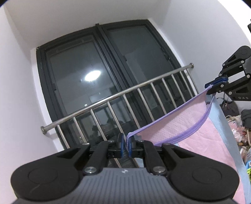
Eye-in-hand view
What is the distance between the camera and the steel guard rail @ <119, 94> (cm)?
85.3 centimetres
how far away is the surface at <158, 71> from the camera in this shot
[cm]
116.6 centimetres
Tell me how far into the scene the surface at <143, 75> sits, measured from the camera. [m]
1.098 metres
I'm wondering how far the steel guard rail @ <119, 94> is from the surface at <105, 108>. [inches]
6.0 inches
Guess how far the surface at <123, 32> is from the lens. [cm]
115.1 centimetres
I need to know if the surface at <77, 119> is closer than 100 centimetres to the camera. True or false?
True
